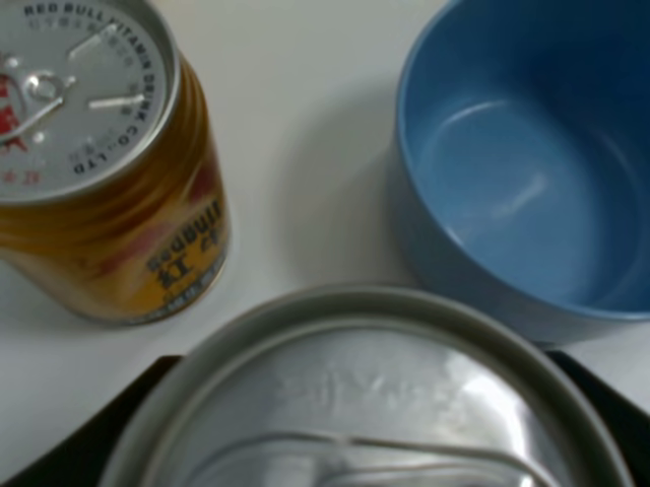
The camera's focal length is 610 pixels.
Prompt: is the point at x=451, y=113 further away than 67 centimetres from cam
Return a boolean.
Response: false

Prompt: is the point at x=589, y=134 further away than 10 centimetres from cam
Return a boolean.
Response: true

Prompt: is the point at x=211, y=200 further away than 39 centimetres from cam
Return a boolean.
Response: false

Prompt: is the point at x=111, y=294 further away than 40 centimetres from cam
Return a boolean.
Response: false

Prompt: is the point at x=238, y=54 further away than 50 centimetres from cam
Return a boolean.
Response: false

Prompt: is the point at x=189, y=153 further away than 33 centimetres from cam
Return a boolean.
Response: false

